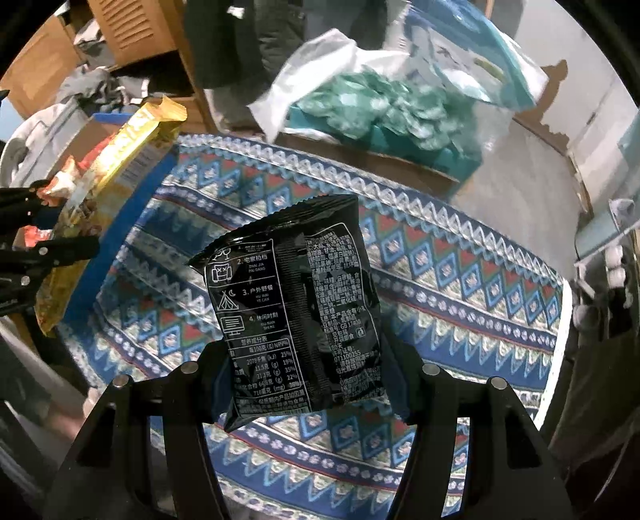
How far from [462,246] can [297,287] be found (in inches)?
9.57

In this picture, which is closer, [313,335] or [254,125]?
[313,335]

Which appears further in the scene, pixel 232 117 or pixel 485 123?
pixel 232 117

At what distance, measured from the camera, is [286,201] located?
0.291 meters

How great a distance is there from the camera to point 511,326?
21.9cm

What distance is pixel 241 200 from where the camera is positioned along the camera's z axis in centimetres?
29.4

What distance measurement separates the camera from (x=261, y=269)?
3.70 inches

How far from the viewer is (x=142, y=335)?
234mm

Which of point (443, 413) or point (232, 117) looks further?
point (232, 117)

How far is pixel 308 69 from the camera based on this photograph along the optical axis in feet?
1.118

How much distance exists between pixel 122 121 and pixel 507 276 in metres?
0.593

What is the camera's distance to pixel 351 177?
27.9 centimetres

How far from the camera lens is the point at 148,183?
0.296 meters

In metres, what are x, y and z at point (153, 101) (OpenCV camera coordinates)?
(-0.633, -0.639, 0.700)

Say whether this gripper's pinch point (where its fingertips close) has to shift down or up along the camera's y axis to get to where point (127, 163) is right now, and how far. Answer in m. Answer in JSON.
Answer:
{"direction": "up", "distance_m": 0.096}

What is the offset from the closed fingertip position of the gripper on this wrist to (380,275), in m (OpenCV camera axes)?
(0.076, -0.018, 0.133)

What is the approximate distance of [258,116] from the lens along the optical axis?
17.48 inches

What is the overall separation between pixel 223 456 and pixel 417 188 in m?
0.512

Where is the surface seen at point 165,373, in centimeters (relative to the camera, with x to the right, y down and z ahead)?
(-16.5, 13.0, 22.4)

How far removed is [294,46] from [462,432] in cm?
63.5

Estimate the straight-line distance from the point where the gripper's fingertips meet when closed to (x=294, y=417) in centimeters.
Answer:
15.2

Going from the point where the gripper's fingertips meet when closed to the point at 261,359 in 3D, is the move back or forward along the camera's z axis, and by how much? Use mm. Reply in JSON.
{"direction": "back", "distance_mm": 41}

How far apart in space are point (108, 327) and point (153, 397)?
0.272 meters

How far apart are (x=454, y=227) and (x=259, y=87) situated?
1.614ft

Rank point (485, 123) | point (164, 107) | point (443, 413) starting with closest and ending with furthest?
1. point (443, 413)
2. point (164, 107)
3. point (485, 123)

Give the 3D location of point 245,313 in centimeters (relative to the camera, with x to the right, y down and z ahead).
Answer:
(-2.4, 2.1, 9.0)

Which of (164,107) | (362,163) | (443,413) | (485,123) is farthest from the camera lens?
(362,163)
